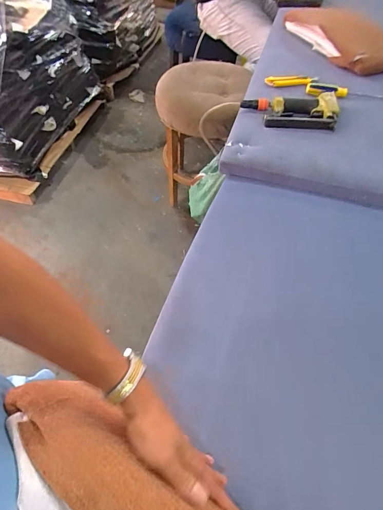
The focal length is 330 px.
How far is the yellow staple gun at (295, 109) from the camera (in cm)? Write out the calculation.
Edge pixels: (240, 107), (339, 107)
Real size ~ 26.8 cm
Size in the image = 339 - 240 = 99 px
Depth = focal length * real size / size in the image = 330 * 26.8 / 99 = 89.3 cm
